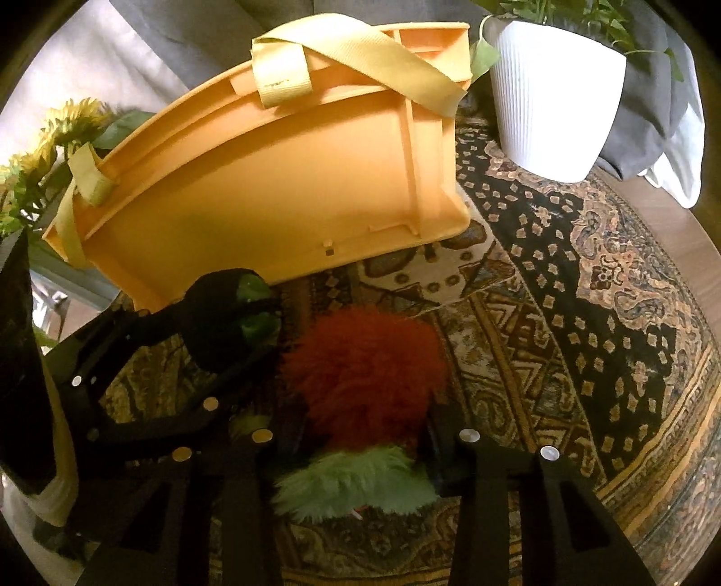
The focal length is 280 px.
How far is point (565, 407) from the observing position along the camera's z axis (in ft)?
0.377

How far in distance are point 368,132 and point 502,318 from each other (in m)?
0.126

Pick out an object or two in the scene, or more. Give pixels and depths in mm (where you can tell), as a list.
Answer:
- patterned cloth [586,315]: 136 mm
- green plant [531,11]

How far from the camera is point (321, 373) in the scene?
8.7 cm

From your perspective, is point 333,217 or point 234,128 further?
point 333,217

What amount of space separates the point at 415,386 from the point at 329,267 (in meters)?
0.110

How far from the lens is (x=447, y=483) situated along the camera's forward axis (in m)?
0.062

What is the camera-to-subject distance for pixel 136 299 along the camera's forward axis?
167 mm

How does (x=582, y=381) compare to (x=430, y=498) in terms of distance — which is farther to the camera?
(x=582, y=381)

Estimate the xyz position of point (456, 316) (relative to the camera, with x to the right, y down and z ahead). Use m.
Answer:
(0.054, 0.004, 0.157)

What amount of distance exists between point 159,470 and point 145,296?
0.181 metres

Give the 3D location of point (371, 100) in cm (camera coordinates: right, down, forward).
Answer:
(0.3, -9.6, 10.1)

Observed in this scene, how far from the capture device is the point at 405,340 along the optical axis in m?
0.098

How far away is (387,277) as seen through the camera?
0.180 metres

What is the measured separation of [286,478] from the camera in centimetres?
6.5

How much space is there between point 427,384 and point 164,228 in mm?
172

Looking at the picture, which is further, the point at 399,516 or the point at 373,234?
the point at 373,234

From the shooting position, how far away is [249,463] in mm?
62
